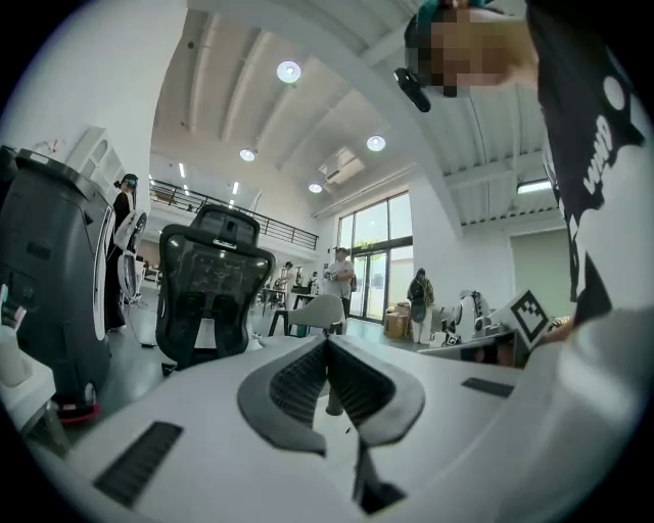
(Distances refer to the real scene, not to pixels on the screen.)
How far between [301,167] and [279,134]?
156.8 cm

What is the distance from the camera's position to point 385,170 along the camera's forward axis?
4575 millimetres

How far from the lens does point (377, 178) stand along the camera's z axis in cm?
478.3

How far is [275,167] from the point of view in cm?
593.5

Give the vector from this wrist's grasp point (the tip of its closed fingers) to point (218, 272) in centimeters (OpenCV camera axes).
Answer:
(-47.9, -0.5, 48.2)

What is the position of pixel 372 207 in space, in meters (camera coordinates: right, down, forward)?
(1.805, -2.088, 5.725)

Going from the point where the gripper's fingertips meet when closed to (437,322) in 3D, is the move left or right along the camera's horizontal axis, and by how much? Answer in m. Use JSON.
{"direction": "right", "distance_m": 2.321}

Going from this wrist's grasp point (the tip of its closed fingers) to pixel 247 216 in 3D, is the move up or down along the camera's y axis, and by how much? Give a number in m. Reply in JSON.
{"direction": "up", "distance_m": 0.254}

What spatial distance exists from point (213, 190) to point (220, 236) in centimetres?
668.8

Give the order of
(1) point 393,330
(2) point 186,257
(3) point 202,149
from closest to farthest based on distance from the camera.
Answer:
1. (2) point 186,257
2. (1) point 393,330
3. (3) point 202,149

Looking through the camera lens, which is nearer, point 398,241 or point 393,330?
point 393,330

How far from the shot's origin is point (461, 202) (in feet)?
6.837

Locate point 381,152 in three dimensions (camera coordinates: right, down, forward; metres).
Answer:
(1.889, -3.710, 4.470)

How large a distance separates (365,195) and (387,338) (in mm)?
4825

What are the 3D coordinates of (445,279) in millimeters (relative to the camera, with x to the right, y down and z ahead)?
(2754, 426, 3057)

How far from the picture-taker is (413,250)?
3.840 metres

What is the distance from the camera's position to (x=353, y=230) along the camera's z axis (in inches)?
244.98

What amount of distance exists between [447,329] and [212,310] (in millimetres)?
1709

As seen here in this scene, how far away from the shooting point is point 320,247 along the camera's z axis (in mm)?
6731

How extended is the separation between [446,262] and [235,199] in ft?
24.678

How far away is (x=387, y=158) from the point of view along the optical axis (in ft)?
15.217

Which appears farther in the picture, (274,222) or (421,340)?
(274,222)

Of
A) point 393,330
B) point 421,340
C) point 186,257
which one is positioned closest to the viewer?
point 186,257

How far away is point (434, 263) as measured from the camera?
3.322 m

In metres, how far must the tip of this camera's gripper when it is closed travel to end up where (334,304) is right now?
1.085

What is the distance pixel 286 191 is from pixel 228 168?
8.639 ft

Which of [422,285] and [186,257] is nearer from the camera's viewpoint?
[186,257]
